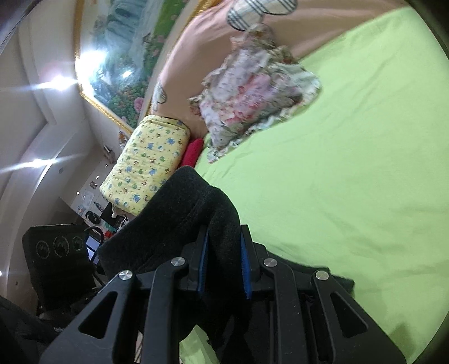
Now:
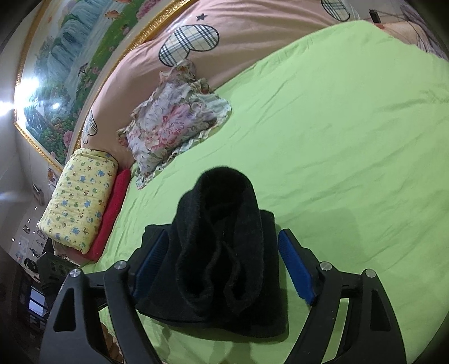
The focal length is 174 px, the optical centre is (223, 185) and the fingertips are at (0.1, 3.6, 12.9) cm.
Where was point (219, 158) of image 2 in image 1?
[307, 146]
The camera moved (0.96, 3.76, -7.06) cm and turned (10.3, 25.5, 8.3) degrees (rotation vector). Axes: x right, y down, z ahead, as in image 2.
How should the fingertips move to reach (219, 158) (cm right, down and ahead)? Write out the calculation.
Same point in image 1: (307, 146)
Lens distortion: too large to triangulate
Depth by eye: about 36.1 cm
Right of the camera = (x - centre x) * depth / focal length = (219 - 223) * 36.1 / 174 = -0.8 cm
Down from the camera = (y - centre y) * depth / focal length = (158 - 185) * 36.1 / 174 = -5.6 cm
Offset = (right, down, depth) - fingertips = (-0.8, -5.6, 36.1) - (0.1, 3.6, 12.9) = (-0.9, -9.2, 23.2) cm
Would the fingertips close on that exact spot? no
